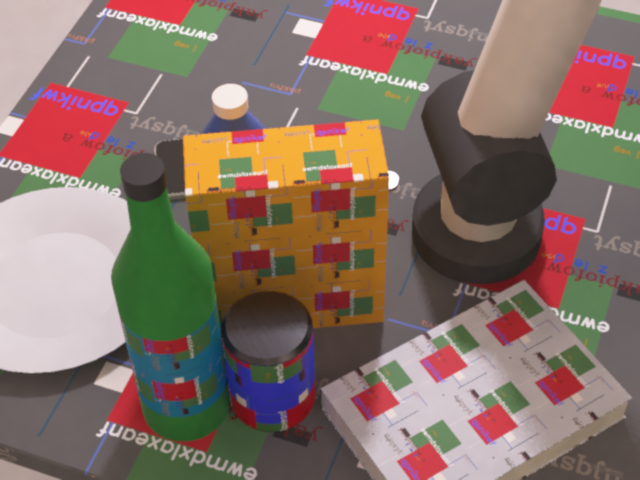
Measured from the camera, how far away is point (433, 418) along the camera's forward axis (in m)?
1.027

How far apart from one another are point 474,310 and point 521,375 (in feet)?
0.252

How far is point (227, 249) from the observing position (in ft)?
3.364

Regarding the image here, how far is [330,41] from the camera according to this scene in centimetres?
137.0

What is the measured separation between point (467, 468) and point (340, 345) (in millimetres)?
177

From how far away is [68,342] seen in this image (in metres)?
1.110

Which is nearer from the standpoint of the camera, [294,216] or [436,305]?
[294,216]

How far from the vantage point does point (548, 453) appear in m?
1.021

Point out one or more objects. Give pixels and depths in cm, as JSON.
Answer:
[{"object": "box", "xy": [294, 216], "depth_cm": 100.1}, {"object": "bottle", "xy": [168, 311], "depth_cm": 90.9}]

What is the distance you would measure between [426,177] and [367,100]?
0.408 feet

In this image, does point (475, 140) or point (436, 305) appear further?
point (436, 305)

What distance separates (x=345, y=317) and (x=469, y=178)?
6.91 inches

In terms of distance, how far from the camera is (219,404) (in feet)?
3.415

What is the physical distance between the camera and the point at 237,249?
102.6cm

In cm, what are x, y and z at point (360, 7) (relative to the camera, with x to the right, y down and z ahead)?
(4.6, -26.4, 140.6)

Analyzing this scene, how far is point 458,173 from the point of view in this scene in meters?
1.045

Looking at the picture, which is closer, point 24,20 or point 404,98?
point 404,98

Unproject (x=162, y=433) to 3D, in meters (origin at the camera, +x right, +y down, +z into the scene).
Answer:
(-0.134, 0.164, 1.050)
